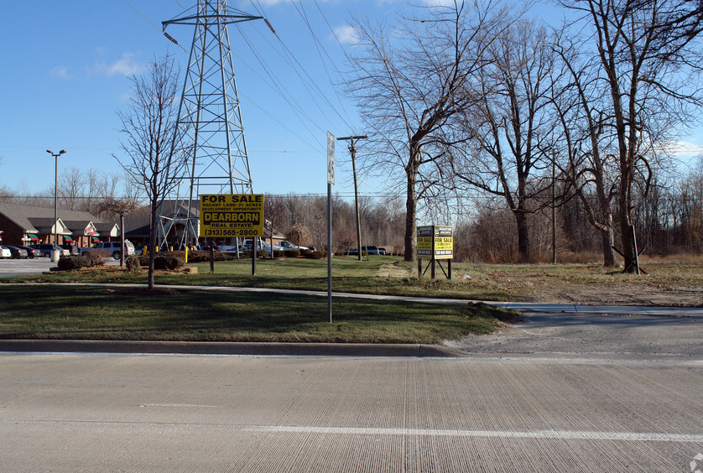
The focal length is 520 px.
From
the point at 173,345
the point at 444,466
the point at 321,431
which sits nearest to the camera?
the point at 444,466

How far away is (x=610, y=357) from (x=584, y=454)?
441 cm

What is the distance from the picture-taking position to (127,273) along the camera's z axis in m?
20.5

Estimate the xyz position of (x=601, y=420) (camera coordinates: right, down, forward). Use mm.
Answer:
(2482, 1826, 5163)

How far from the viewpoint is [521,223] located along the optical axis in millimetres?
40584

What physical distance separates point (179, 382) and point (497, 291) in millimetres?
11367

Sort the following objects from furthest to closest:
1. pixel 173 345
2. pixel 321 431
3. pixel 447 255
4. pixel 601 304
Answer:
1. pixel 447 255
2. pixel 601 304
3. pixel 173 345
4. pixel 321 431

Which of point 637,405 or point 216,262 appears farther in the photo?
point 216,262

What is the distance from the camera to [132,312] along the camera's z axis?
11.2 m

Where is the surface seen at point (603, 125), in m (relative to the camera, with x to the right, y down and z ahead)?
(8.83, -3.89, 18.25)

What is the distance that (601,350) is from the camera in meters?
8.63

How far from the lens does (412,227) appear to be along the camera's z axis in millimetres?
26905

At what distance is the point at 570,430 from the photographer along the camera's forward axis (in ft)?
16.0

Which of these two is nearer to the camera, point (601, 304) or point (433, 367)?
point (433, 367)

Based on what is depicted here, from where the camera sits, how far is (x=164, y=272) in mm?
21385

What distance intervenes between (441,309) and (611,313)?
394 centimetres

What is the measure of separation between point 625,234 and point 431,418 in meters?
23.5

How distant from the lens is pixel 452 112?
2192 cm

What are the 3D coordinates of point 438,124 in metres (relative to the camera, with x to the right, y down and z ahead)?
(3.82, -4.93, 23.00)

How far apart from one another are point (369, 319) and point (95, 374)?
16.6 feet

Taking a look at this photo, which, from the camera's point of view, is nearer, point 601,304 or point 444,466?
point 444,466

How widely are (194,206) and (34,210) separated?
23.4 metres

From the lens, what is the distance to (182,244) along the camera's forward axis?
47524 mm
